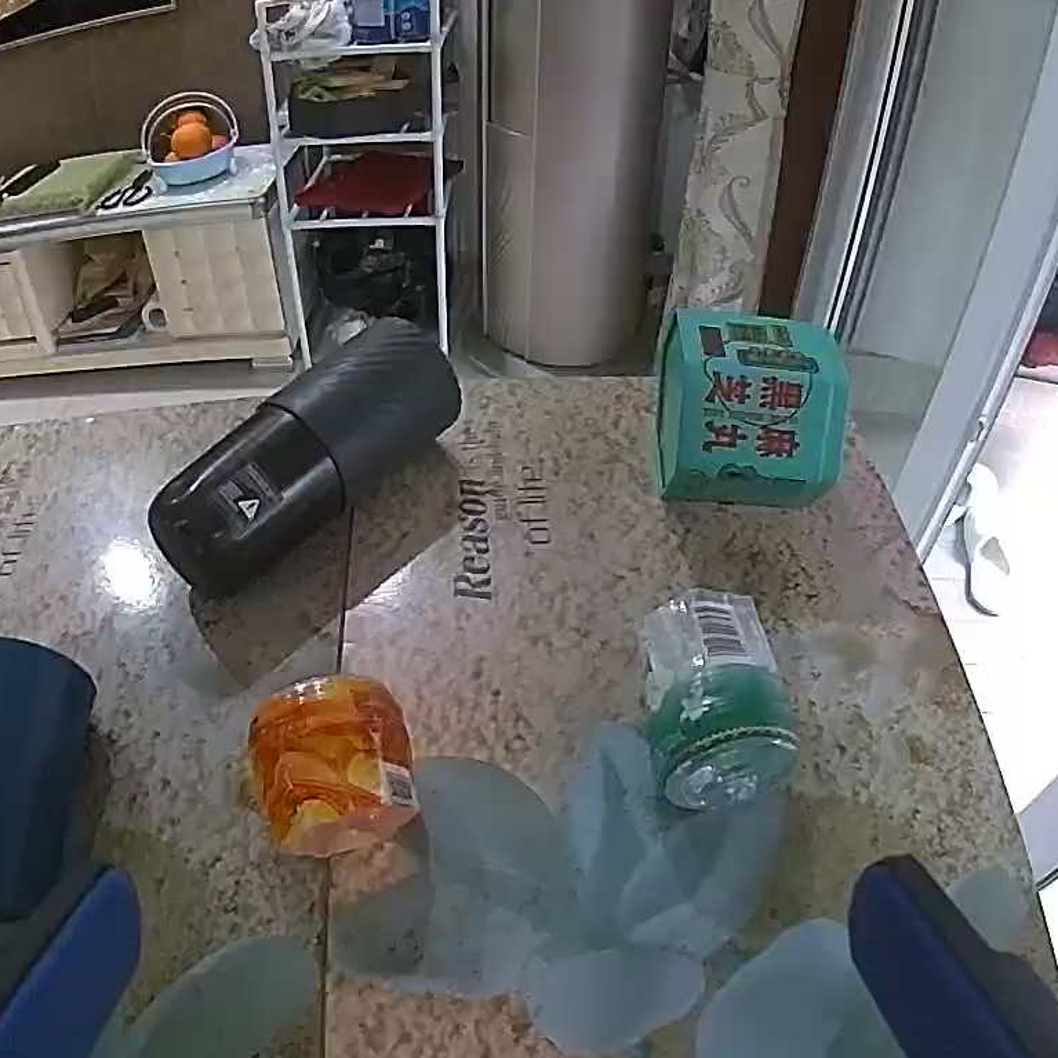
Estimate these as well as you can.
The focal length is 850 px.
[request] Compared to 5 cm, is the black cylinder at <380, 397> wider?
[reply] Yes.
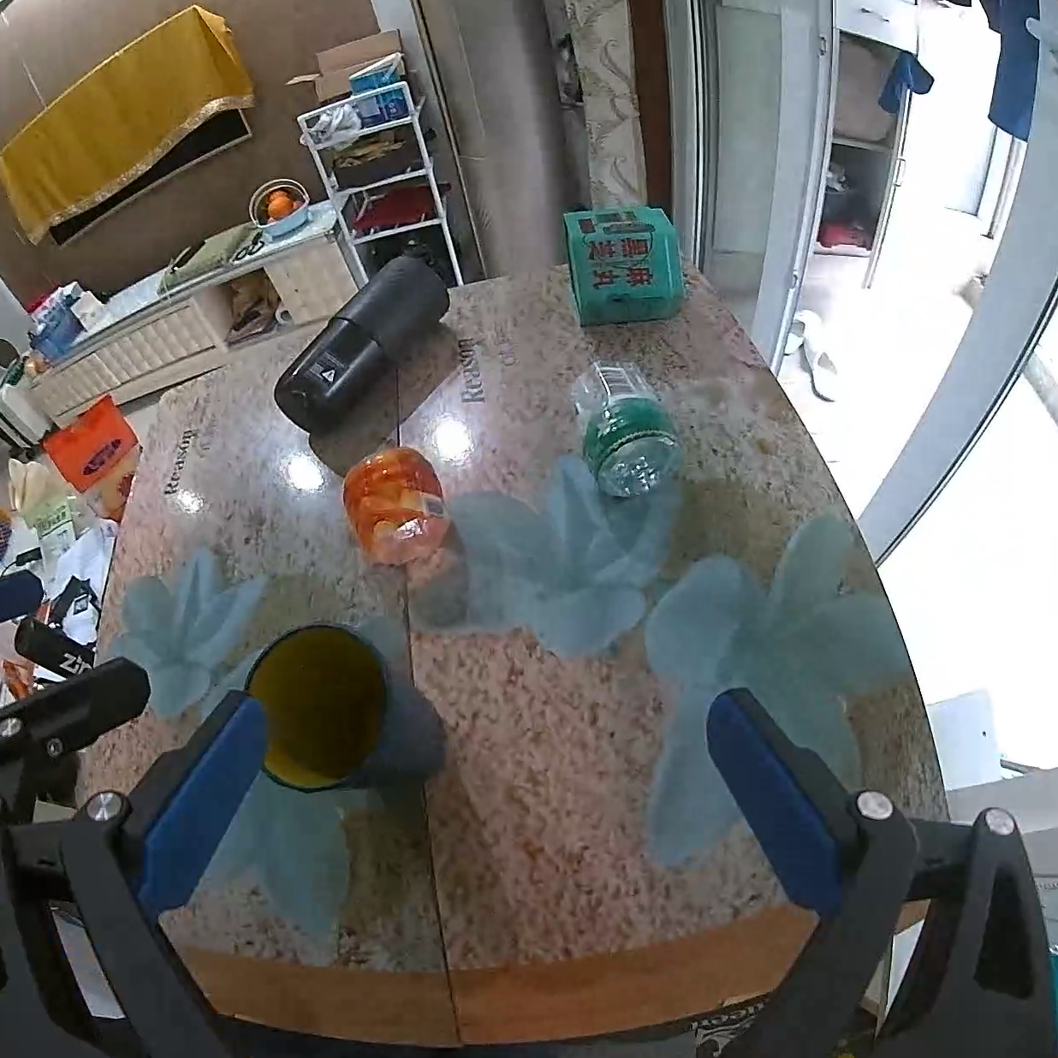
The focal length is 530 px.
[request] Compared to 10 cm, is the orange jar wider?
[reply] No.
